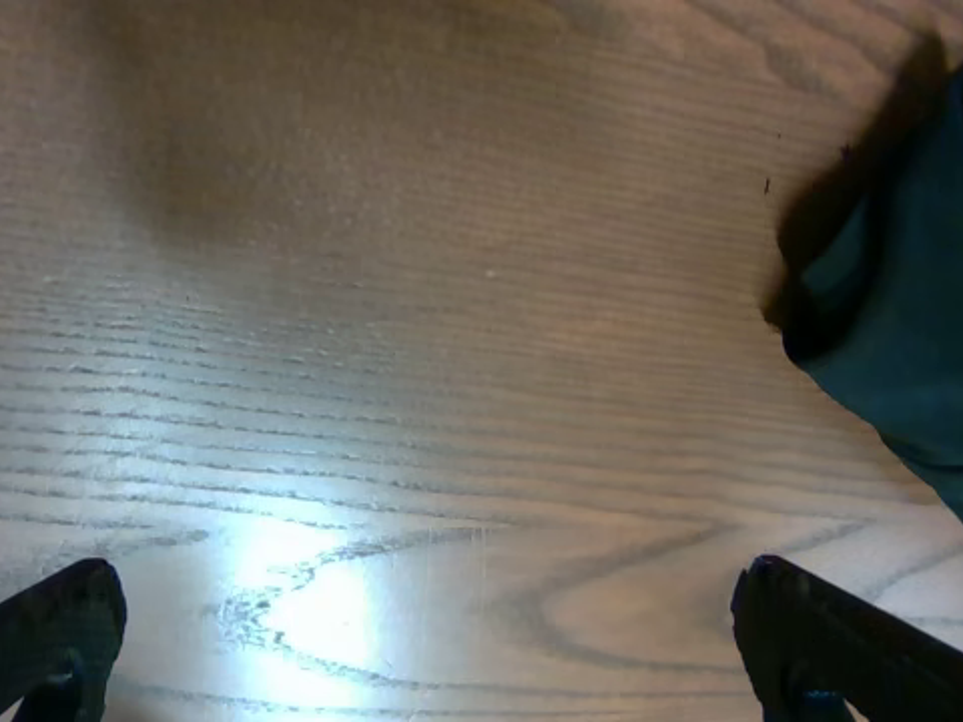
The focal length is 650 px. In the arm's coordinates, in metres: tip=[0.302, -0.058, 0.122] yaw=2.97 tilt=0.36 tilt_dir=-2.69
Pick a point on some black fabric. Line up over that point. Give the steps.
Black fabric: pixel (929, 337)
Going straight down, the gripper lands at: (314, 369)
Gap right in the image ≈ 0.226 m
Gap up in the image ≈ 0.007 m
Image right, in the arm's axes = (cos(yaw), sin(yaw)) = (cos(2.97), sin(2.97)) = (-0.985, 0.171)
Image up, in the arm's axes = (-sin(yaw), cos(yaw)) = (-0.171, -0.985)
Move = gap right × image right + gap up × image up = 0.226 × (-0.985, 0.171) + 0.007 × (-0.171, -0.985) = (-0.224, 0.032) m
Goal = tip + move = (0.302, -0.058) + (-0.224, 0.032) = (0.078, -0.026) m
Distance to move = √((-0.224)² + 0.032²) = 0.226 m
Already lined up (within 0.02 m)? 0.226 ≥ 0.02, so no
